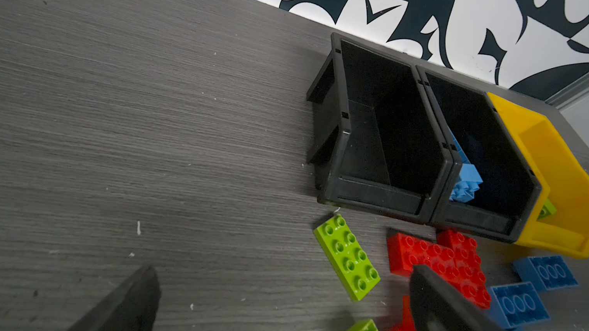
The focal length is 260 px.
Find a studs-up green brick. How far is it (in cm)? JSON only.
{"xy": [358, 273], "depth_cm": 23.0}
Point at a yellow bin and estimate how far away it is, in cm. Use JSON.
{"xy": [567, 233], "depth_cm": 31.7}
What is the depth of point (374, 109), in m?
0.380
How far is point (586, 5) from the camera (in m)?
0.526
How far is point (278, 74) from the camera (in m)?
0.361
